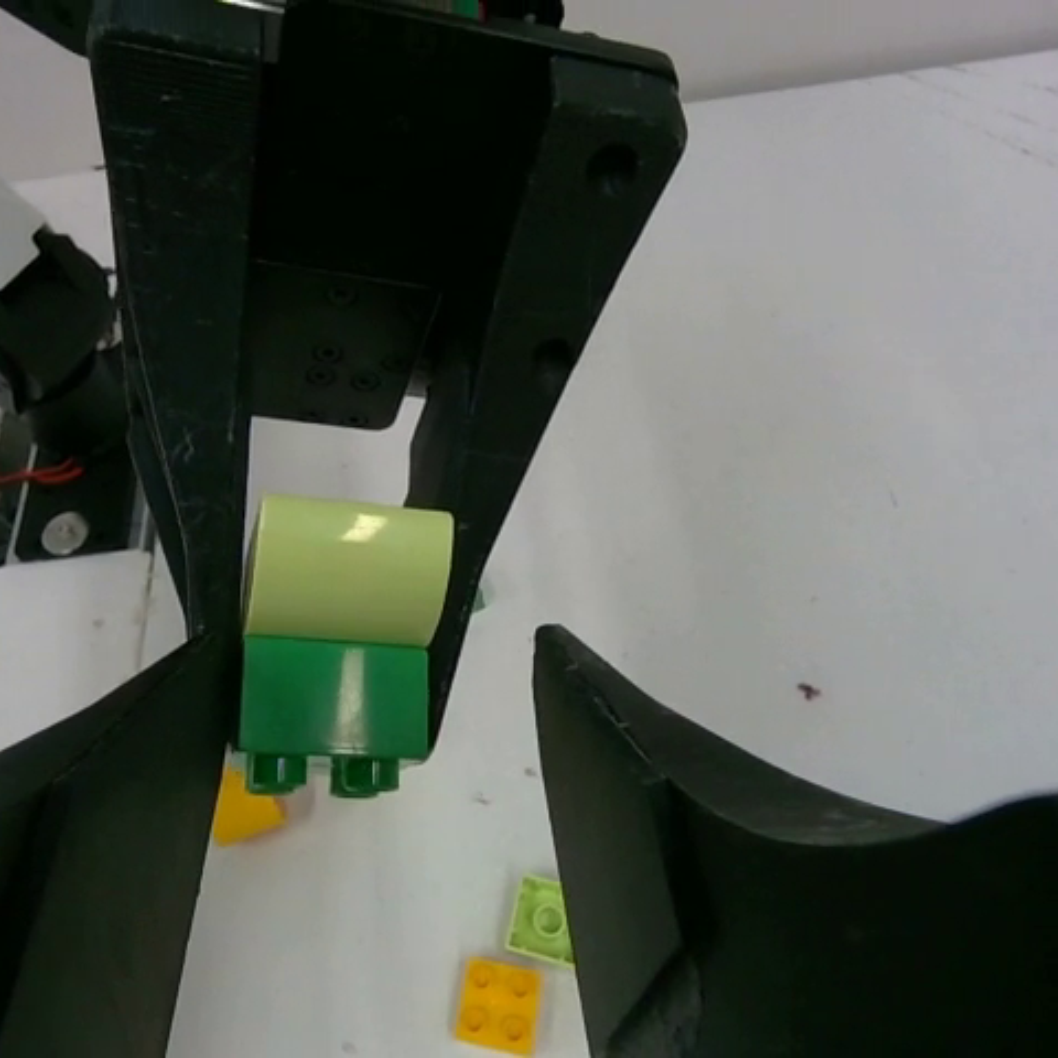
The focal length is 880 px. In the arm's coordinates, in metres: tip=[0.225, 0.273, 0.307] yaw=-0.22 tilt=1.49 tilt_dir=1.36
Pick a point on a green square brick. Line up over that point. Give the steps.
Green square brick: pixel (536, 935)
Where the gripper would land: (384, 657)
Error right in the picture ≈ 0.031 m
Error up in the picture ≈ 0.002 m
Picture right, in the arm's axes = (cos(yaw), sin(yaw)) = (cos(-0.22), sin(-0.22)) = (0.976, -0.218)
Picture up, in the arm's axes = (-sin(yaw), cos(yaw)) = (0.218, 0.976)
Move = error right × picture right + error up × picture up = 0.031 × (0.976, -0.218) + 0.002 × (0.218, 0.976) = (0.031, -0.005) m
Goal = tip + move = (0.225, 0.273) + (0.031, -0.005) = (0.256, 0.268) m
Length of the move = √(0.031² + (-0.005)²) = 0.031 m
Lined up already (within 0.02 m)? 0.031 ≥ 0.02, so no
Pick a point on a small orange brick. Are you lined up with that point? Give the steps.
Small orange brick: pixel (499, 1012)
Where the gripper would land: (384, 657)
Error right in the picture ≈ 0.014 m
Error up in the picture ≈ -0.027 m
Picture right, in the arm's axes = (cos(yaw), sin(yaw)) = (cos(-0.22), sin(-0.22)) = (0.976, -0.218)
Picture up, in the arm's axes = (-sin(yaw), cos(yaw)) = (0.218, 0.976)
Move = error right × picture right + error up × picture up = 0.014 × (0.976, -0.218) + (-0.027) × (0.218, 0.976) = (0.008, -0.029) m
Goal = tip + move = (0.225, 0.273) + (0.008, -0.029) = (0.233, 0.244) m
Length of the move = √(0.008² + (-0.029)²) = 0.030 m
Lined up (within 0.02 m)? 0.030 ≥ 0.02, so no
